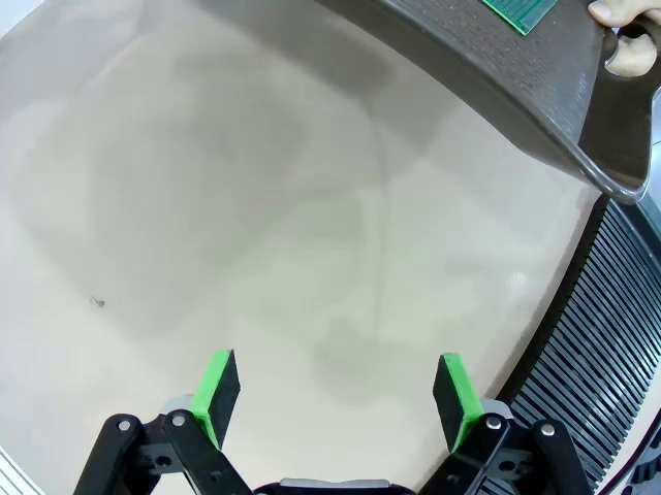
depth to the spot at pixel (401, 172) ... 29 centimetres
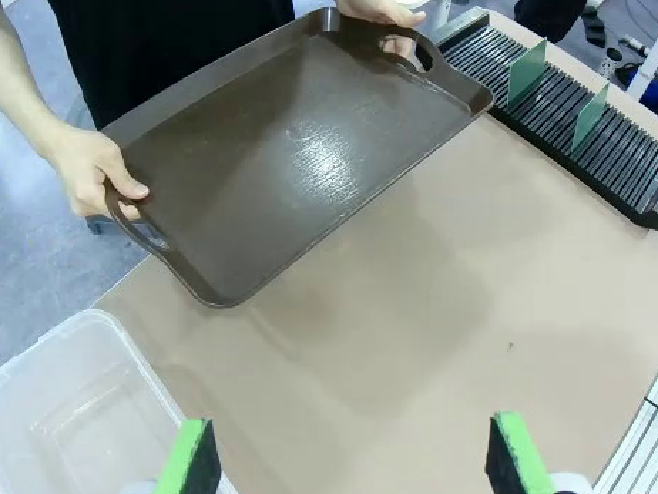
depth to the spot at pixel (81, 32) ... 55 centimetres
